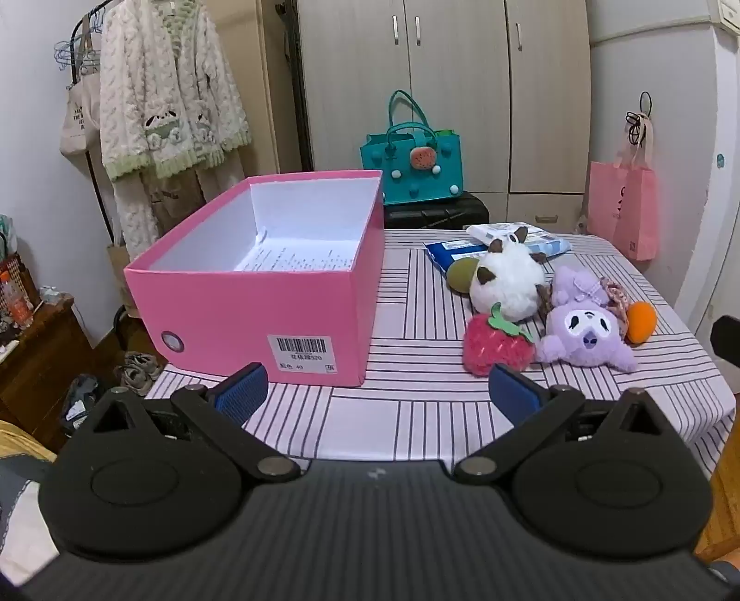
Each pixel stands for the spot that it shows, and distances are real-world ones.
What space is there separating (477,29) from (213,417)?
4.149 ft

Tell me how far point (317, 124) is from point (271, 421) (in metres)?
1.055

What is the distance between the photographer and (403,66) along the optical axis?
0.969 m

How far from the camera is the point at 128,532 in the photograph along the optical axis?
3.3 cm

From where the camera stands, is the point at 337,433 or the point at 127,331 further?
the point at 127,331

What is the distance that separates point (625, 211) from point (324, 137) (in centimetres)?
99.8

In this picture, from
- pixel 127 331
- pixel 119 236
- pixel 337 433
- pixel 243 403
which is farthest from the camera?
pixel 127 331

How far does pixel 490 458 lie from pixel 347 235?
46.5 centimetres

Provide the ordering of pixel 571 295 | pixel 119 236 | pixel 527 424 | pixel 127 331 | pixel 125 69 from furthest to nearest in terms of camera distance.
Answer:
pixel 127 331, pixel 119 236, pixel 125 69, pixel 571 295, pixel 527 424

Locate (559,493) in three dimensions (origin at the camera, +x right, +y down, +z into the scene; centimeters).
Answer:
(3.2, 3.6, 4.6)

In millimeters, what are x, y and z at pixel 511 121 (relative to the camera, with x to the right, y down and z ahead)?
(482, -576, 1052)

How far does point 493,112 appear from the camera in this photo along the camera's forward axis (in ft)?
3.411

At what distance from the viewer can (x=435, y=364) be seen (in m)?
0.292

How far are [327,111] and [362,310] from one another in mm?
997

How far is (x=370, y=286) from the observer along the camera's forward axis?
1.038 ft

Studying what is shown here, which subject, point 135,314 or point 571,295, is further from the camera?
point 135,314

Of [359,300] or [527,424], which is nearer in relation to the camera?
[527,424]

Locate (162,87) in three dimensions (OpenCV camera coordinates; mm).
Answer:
(-612, -573, 738)

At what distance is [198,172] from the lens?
110.7cm

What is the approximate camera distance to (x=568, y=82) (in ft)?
3.131

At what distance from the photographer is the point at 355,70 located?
97.7 centimetres

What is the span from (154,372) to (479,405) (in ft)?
4.355

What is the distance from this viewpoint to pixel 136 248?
0.843 metres
